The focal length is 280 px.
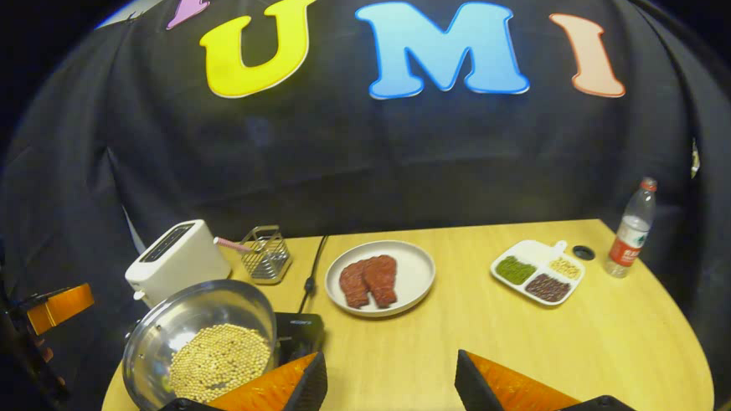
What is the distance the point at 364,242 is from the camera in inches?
25.83

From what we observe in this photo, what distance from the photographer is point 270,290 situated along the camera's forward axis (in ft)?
1.726

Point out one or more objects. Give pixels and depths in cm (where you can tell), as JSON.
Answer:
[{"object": "wooden table", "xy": [590, 341], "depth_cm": 24.2}, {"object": "bottle", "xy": [630, 228]}, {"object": "cooktop", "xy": [297, 330], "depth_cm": 33.6}, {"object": "pot", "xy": [187, 326], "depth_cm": 33.5}, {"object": "cable", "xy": [311, 280]}]

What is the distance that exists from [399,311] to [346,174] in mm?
389

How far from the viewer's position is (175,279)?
425 mm

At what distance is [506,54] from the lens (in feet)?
1.479

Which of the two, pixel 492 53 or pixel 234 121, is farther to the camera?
pixel 234 121

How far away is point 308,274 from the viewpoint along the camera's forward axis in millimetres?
561

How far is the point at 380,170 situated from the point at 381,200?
0.288 ft

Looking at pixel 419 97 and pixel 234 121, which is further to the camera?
pixel 234 121

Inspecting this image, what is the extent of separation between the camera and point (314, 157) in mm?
639

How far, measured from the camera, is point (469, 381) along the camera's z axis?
3.74 inches

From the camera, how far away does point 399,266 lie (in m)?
0.526

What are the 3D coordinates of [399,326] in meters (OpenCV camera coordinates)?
(0.053, 0.220, 0.386)

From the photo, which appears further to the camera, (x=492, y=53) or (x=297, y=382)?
(x=492, y=53)

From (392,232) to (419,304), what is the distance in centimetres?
28.7

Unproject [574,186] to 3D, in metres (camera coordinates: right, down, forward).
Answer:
(0.542, -0.084, 0.550)

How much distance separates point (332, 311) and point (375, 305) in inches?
3.18
